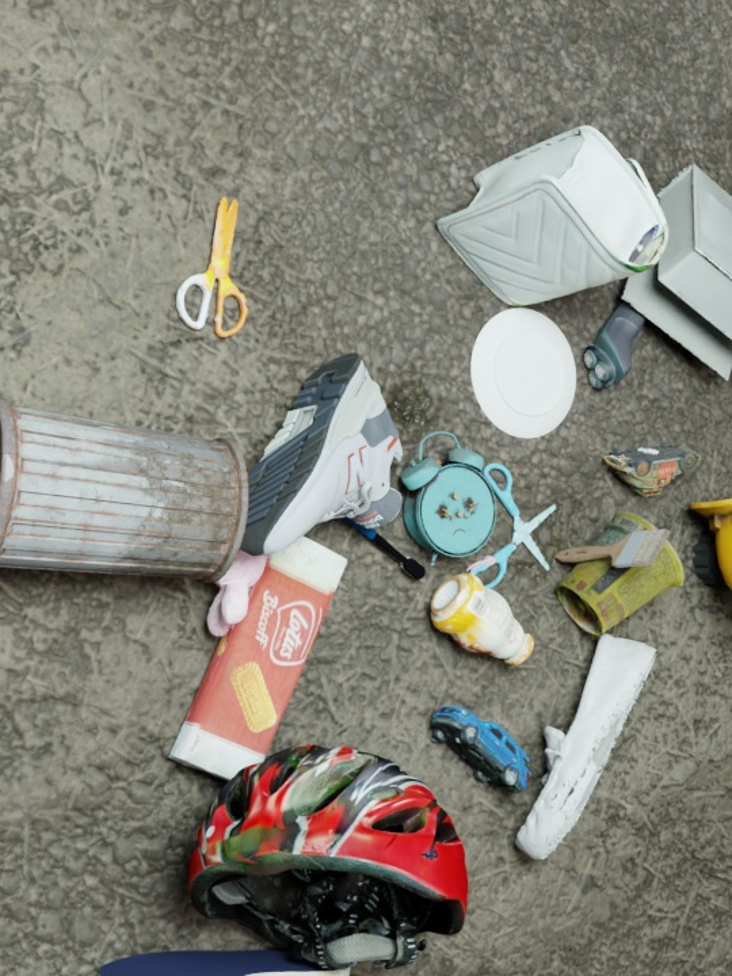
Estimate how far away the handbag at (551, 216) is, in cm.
119.2
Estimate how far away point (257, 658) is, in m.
1.079
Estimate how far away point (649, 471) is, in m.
1.325
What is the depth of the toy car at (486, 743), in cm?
121.6
